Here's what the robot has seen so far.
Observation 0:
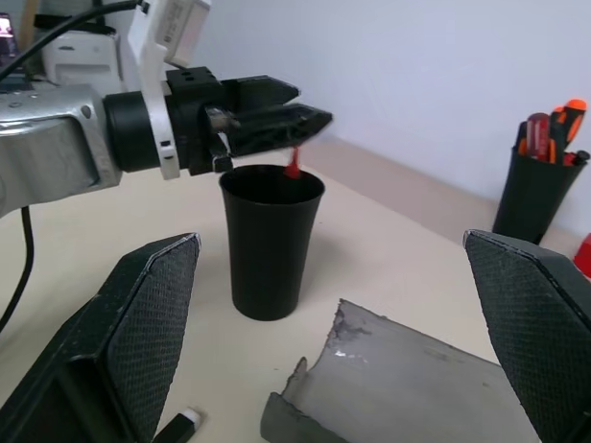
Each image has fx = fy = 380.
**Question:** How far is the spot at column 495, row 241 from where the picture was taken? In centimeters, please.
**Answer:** 9

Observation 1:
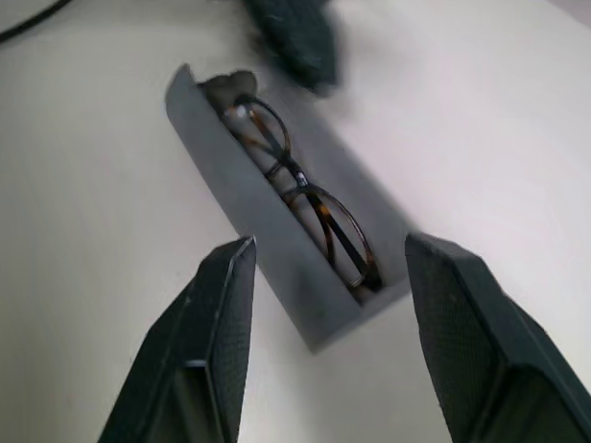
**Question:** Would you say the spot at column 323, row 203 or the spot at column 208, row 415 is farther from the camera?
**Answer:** spot at column 323, row 203

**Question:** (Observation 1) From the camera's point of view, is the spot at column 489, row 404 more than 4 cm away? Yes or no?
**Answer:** Yes

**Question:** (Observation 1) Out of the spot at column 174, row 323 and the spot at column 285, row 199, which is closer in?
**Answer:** spot at column 174, row 323

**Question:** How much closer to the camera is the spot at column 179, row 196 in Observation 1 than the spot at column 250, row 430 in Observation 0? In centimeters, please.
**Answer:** 4

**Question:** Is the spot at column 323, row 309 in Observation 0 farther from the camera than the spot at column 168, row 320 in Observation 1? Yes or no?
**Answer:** Yes

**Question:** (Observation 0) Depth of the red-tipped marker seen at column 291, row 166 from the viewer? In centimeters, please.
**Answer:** 31

